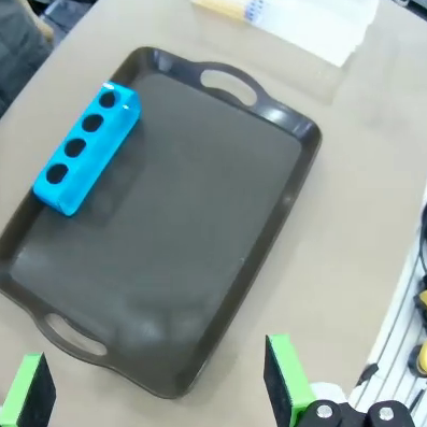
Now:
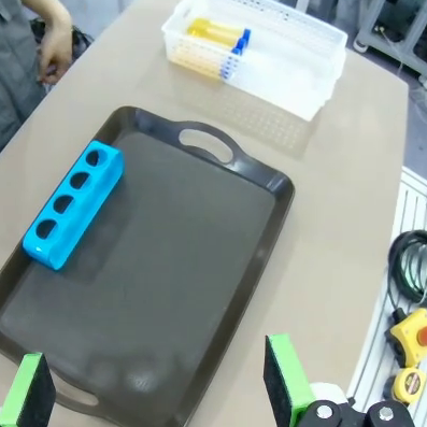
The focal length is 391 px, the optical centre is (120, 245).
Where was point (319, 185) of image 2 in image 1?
[350, 134]
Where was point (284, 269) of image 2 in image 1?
[308, 221]
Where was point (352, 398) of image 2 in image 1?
[375, 365]
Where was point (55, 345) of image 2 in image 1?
[67, 292]
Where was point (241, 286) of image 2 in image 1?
[261, 237]
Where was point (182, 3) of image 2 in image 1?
out of view
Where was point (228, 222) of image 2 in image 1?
[250, 168]
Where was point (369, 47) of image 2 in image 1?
[410, 1]
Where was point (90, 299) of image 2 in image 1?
[103, 246]
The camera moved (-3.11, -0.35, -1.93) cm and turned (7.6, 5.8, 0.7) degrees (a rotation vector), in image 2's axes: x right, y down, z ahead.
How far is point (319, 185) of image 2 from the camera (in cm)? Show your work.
Same point in image 1: (350, 134)
Lens distortion: too large to triangulate
Depth ≈ 53.5 cm
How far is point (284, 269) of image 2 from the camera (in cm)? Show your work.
Same point in image 1: (308, 221)
Lens distortion: too large to triangulate
Depth ≈ 49.2 cm
